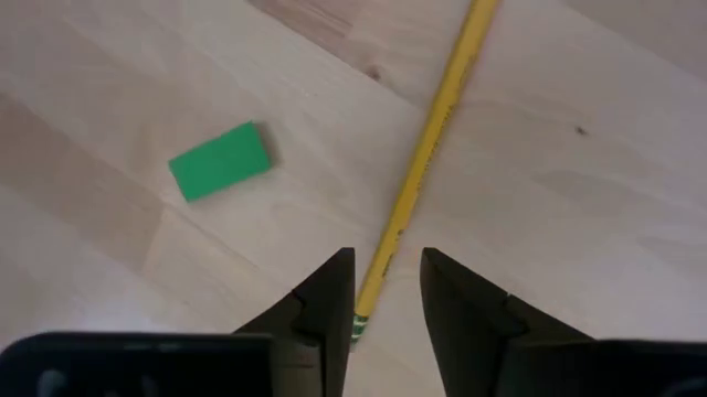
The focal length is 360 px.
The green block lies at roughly 14.5 cm from the camera.
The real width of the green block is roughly 1.9 cm.
